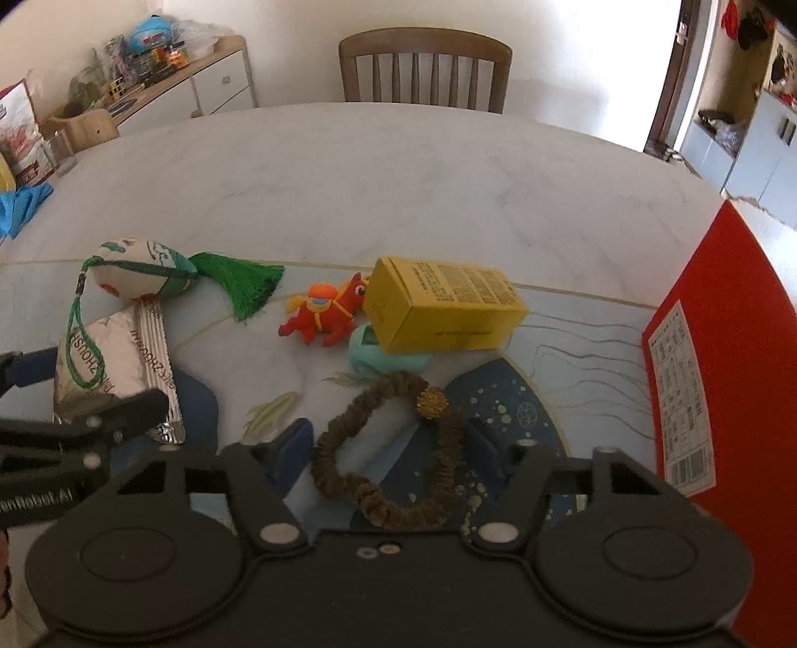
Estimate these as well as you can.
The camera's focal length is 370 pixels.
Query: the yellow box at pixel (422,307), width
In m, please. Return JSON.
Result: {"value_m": 0.040}
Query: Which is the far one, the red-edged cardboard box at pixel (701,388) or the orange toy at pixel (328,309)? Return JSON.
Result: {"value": "orange toy"}
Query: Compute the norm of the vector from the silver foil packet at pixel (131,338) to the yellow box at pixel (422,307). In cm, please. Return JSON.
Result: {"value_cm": 16.0}
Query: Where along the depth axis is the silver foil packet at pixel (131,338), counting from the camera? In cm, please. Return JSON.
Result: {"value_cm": 17.0}
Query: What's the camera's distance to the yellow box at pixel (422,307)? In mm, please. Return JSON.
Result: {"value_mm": 141}
